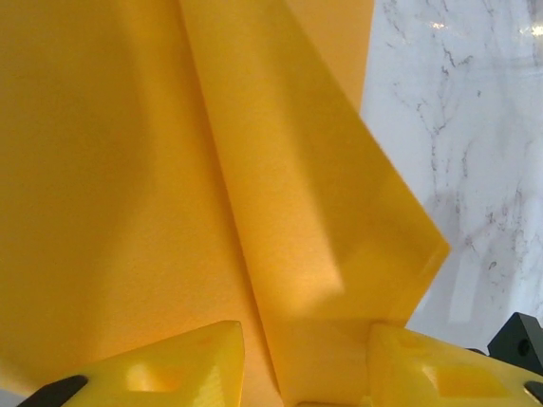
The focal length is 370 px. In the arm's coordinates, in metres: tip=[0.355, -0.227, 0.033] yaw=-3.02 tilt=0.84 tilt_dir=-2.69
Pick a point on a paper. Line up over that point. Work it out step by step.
Paper: pixel (313, 209)
Where the gripper would land: (280, 327)
Error right in the picture: about 0.003 m
Error up in the picture: about 0.034 m
Picture right, in the arm's axes = (cos(yaw), sin(yaw)) = (cos(-3.02), sin(-3.02)) = (-0.993, -0.121)
Picture up, in the arm's axes = (-sin(yaw), cos(yaw)) = (0.121, -0.993)
Move = error right * picture right + error up * picture up = 0.003 * (-0.993, -0.121) + 0.034 * (0.121, -0.993) = (0.001, -0.034) m
Goal = tip + move = (0.355, -0.227) + (0.001, -0.034) = (0.356, -0.261) m
Distance to move = sqrt(0.001^2 + (-0.034)^2) = 0.034 m
Already lined up (within 0.02 m)? 0.034 >= 0.02, so no
